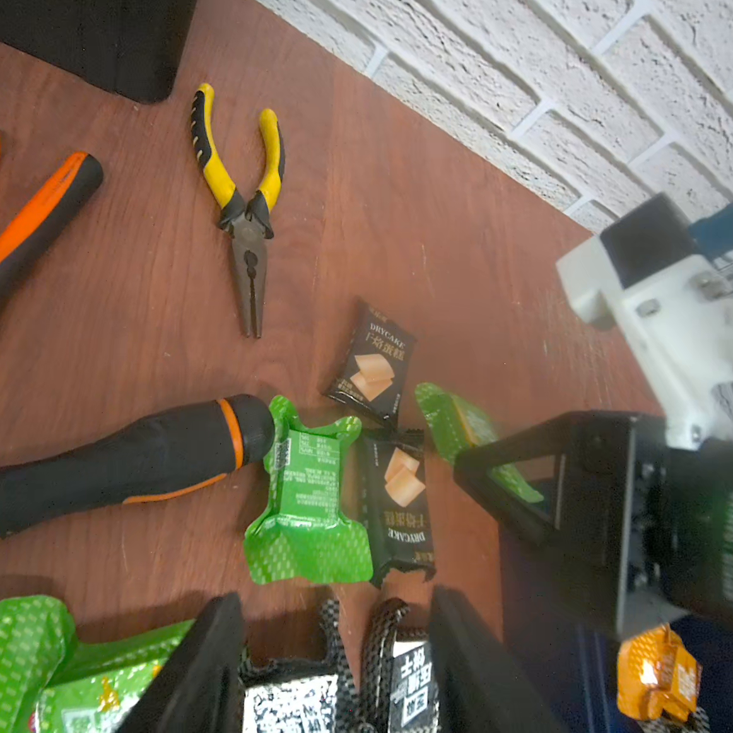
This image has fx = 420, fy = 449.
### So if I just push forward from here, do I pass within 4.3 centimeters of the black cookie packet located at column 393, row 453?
no

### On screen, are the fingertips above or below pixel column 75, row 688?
above

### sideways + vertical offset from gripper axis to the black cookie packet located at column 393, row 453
right: 3.2 centimeters, then down: 7.2 centimeters

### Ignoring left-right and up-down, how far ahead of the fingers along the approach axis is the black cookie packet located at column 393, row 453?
14.3 centimeters

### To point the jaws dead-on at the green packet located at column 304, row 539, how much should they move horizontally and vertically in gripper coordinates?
left: 1.7 centimeters, then down: 7.6 centimeters

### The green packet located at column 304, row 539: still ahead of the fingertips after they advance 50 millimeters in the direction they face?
yes

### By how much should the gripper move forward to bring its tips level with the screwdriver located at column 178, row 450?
8.0 centimeters

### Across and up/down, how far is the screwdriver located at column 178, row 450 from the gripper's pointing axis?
left: 6.7 centimeters, then down: 2.1 centimeters

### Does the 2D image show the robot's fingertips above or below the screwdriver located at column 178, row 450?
below

